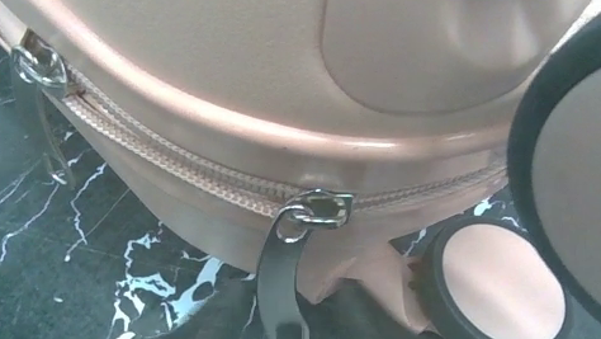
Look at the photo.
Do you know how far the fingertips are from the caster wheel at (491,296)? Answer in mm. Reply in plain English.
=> The gap from the gripper tips to the caster wheel at (491,296) is around 73 millimeters.
